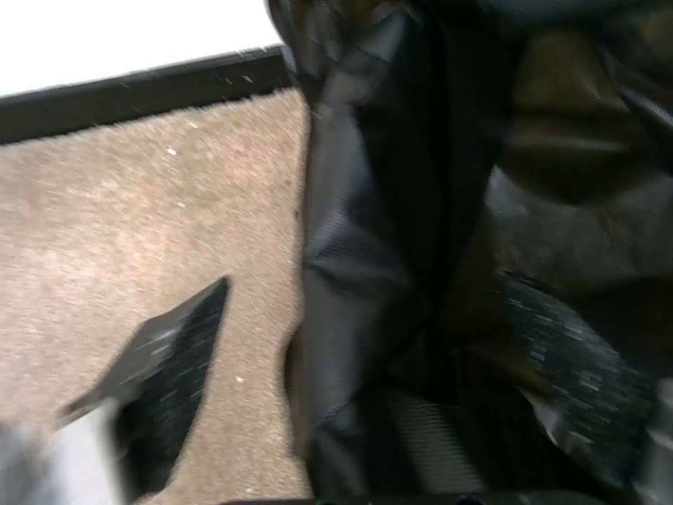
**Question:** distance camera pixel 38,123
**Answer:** 42.7 cm

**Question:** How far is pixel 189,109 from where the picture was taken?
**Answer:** 46.1 cm

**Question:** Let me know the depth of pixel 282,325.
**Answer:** 37.6 cm

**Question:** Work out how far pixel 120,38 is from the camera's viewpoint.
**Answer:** 38.2 cm

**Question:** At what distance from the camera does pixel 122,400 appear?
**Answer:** 7.2 cm

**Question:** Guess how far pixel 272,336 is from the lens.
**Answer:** 37.2 cm

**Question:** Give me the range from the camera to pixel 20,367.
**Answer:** 35.8 cm

